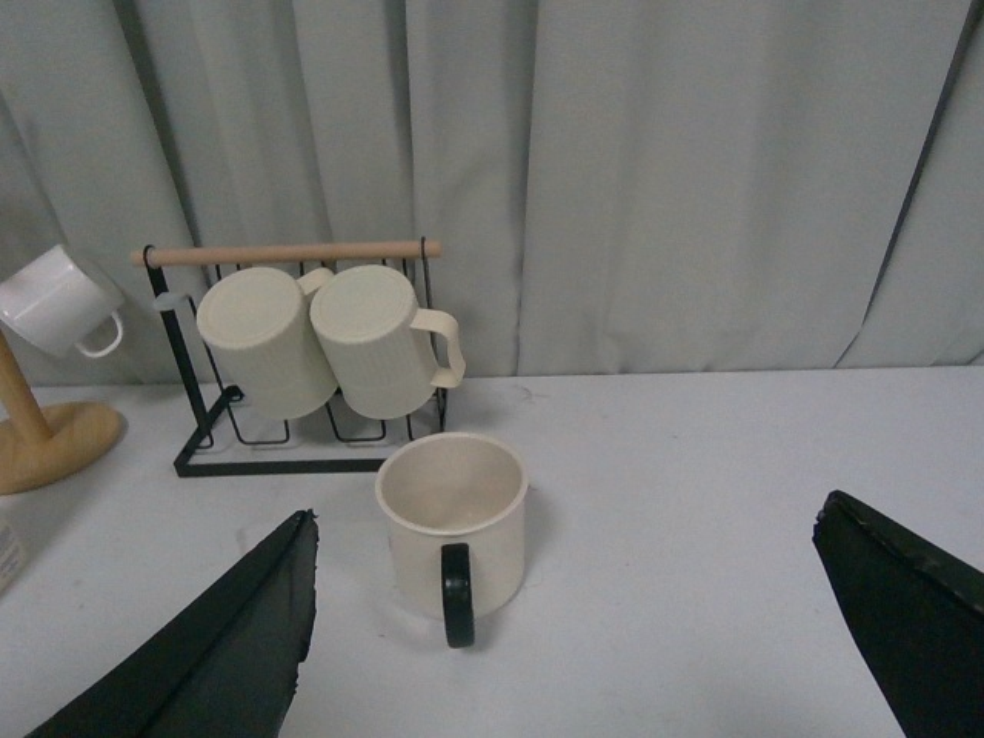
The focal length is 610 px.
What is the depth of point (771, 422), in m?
0.569
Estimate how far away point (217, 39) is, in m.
0.437
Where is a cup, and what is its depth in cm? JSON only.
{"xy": [452, 488], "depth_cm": 44.2}
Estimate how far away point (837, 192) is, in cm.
52.0
